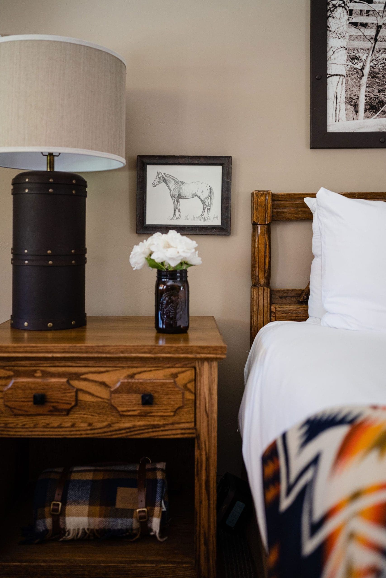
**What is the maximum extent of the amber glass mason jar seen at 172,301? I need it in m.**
0.17 meters.

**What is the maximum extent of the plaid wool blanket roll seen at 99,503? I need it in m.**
0.38 meters.

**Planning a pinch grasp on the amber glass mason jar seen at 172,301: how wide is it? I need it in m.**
0.09 meters.

